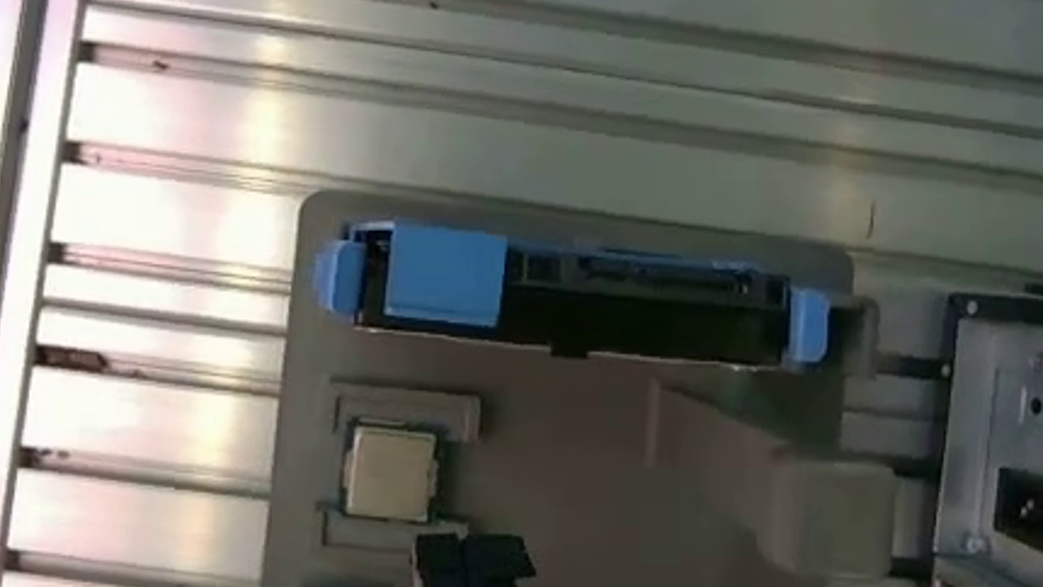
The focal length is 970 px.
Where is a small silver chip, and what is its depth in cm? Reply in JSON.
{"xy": [394, 462], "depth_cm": 35.3}
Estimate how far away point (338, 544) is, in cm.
35.6
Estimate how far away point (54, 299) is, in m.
0.375
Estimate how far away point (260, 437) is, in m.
0.372
